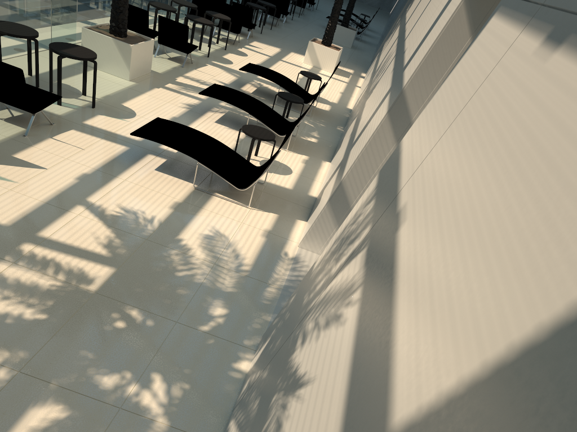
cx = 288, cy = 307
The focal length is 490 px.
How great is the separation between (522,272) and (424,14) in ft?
26.4

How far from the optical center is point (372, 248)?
2594 mm

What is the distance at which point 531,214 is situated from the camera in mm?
1244

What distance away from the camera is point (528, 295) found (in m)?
1.07

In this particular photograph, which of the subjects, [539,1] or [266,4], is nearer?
[539,1]

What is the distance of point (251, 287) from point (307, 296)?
1.87 metres

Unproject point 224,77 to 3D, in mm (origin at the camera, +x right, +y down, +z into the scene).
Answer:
(-1514, -5451, 11627)

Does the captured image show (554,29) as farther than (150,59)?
No

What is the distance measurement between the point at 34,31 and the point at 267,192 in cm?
450

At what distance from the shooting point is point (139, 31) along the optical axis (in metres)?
11.1

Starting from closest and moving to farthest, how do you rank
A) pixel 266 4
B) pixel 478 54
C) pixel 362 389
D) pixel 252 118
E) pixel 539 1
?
pixel 362 389 < pixel 539 1 < pixel 478 54 < pixel 252 118 < pixel 266 4

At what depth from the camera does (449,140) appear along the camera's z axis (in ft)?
7.67

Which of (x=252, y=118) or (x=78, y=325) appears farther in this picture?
(x=252, y=118)

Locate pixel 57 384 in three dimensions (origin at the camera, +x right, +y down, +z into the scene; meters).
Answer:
(-1.77, 0.59, 3.75)

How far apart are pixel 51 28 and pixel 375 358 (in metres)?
10.7

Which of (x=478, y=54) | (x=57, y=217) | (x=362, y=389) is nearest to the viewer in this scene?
(x=362, y=389)

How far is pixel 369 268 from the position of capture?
2433 mm

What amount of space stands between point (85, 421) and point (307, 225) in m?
4.11

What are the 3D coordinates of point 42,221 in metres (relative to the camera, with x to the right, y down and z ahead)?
(-2.64, -0.93, 5.28)

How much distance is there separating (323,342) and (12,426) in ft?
7.75

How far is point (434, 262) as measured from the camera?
5.50 ft

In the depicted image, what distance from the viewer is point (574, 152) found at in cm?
121

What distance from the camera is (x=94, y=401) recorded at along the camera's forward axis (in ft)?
12.2
